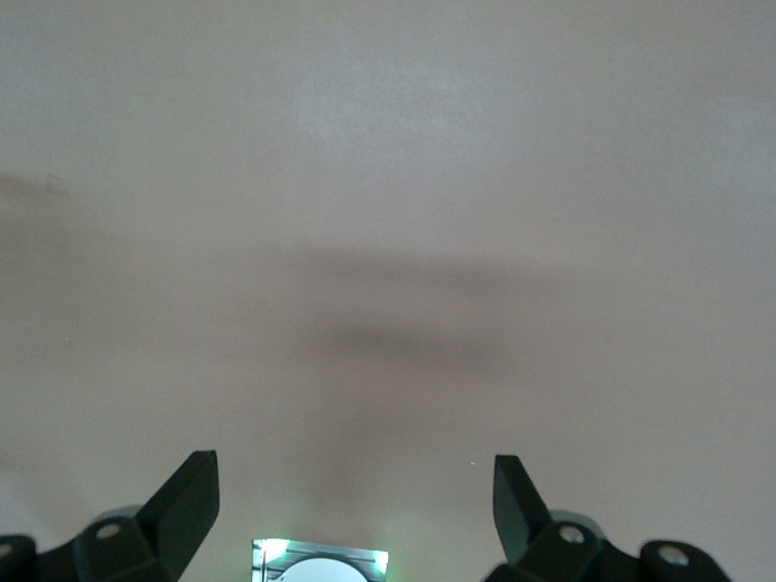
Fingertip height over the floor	415 mm
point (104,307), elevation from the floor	0 mm
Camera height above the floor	558 mm
